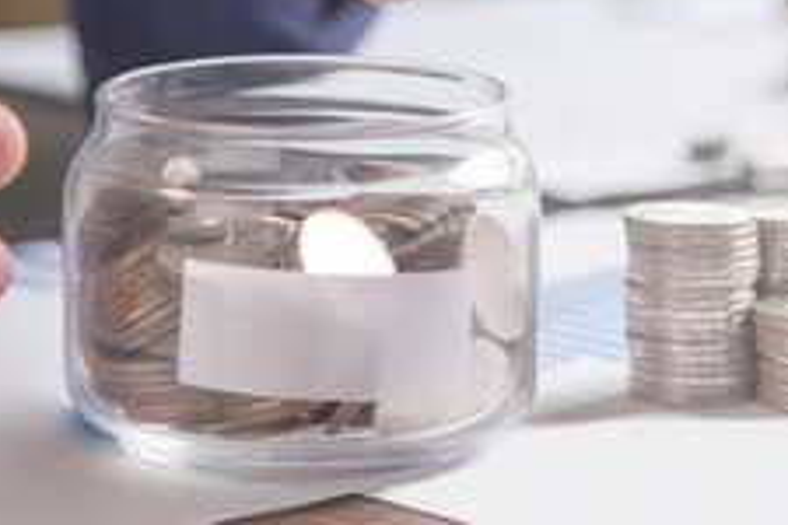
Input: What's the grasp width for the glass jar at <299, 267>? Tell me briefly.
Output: 0.086 m, roughly.
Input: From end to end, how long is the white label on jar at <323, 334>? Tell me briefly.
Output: 0.051 m end to end.
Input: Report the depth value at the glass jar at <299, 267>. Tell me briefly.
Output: It's 0.530 m away.
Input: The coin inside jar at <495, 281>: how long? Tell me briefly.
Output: Approximately 0.024 m.
